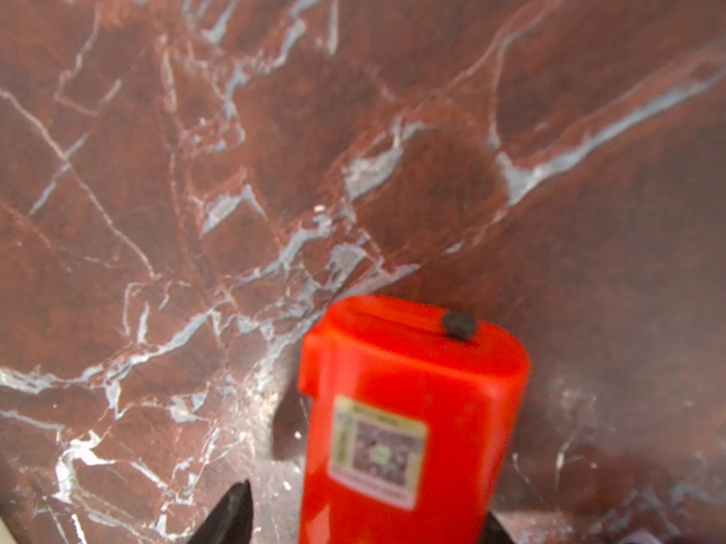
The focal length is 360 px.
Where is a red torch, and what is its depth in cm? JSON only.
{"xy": [411, 394], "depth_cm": 5.5}
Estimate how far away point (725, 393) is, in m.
0.073
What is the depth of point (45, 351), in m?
0.110
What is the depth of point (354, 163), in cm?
7.3
